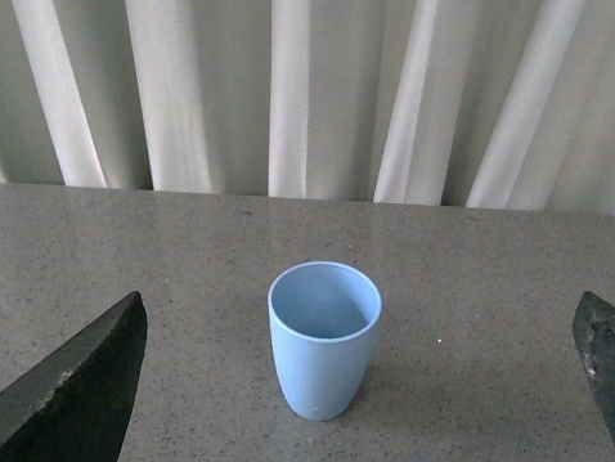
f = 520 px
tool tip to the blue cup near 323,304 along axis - 0.23 m
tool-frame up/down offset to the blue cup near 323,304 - down 0.20 m
